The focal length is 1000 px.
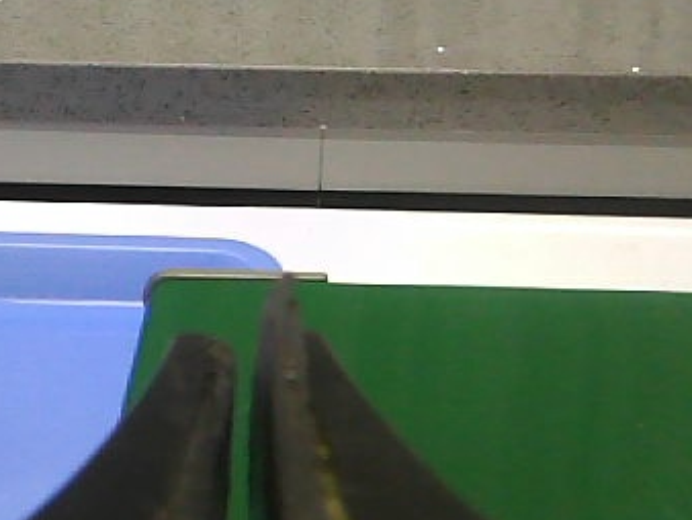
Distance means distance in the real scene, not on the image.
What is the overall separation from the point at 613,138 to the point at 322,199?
0.18 meters

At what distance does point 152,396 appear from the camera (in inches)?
3.89

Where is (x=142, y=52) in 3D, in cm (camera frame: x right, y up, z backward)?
(-12.2, 12.5, -58.9)

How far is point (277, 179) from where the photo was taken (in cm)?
62.7

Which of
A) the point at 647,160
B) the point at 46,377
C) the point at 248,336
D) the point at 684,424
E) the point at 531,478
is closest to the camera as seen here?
the point at 531,478

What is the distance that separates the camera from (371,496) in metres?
0.08

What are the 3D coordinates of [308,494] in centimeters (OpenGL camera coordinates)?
(-0.3, -1.9, -8.3)

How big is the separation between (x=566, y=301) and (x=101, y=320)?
23.3cm

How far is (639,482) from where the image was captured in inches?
13.92

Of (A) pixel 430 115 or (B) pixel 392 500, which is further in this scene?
(A) pixel 430 115

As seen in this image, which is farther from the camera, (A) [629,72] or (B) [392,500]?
(A) [629,72]

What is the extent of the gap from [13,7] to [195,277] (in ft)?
1.03

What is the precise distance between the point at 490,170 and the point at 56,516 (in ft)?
1.86

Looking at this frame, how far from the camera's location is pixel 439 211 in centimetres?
63.8

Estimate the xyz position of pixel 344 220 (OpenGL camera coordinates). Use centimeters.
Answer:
(-0.1, 2.5, -62.2)

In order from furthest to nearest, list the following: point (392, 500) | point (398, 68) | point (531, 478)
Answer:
1. point (398, 68)
2. point (531, 478)
3. point (392, 500)

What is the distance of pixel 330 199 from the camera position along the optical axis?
2.095ft

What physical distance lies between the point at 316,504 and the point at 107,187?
1.872ft

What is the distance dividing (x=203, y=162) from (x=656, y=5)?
12.87 inches

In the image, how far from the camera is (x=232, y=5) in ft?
2.19

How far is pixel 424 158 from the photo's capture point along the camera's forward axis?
0.62 metres

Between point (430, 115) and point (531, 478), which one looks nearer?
point (531, 478)

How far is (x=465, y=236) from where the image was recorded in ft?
2.00
